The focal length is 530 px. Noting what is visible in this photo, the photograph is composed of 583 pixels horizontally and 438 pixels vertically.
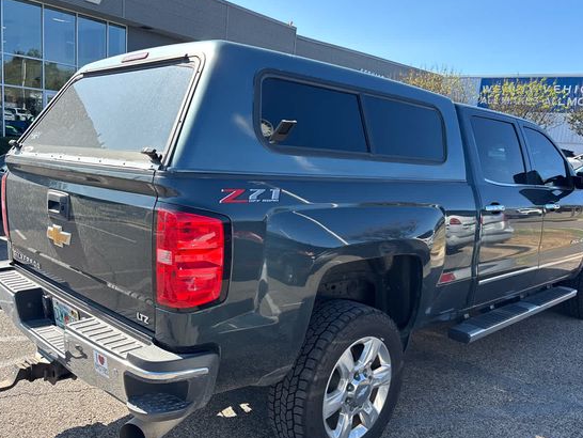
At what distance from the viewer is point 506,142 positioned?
14.1 feet

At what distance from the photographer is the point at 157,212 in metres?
2.17

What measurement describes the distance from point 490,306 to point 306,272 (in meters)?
2.35

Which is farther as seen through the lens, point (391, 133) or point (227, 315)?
point (391, 133)

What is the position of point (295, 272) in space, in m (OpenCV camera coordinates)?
(0.02, 0.25, 2.44)

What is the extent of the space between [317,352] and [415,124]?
5.46ft

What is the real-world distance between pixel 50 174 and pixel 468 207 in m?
2.59

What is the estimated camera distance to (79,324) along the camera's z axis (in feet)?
8.36

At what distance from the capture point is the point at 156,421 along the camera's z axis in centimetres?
209

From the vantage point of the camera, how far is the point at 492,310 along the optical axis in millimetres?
4250

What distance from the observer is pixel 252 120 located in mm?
2440

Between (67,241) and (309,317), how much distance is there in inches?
51.2

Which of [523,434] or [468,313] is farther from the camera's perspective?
[468,313]

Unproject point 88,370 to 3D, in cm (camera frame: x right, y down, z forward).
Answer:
(-93, 69, 241)

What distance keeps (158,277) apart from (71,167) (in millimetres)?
866

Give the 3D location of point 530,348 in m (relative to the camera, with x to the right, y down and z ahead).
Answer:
(2.18, 1.18, 4.79)

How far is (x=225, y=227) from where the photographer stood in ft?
7.20

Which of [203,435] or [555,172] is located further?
[555,172]

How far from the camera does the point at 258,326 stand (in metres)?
2.37

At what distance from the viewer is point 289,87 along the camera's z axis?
8.91 ft

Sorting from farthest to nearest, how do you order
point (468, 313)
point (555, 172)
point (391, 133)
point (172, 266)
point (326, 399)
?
point (555, 172), point (468, 313), point (391, 133), point (326, 399), point (172, 266)

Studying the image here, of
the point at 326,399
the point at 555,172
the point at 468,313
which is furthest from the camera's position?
the point at 555,172

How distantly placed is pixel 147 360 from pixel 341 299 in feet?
4.03
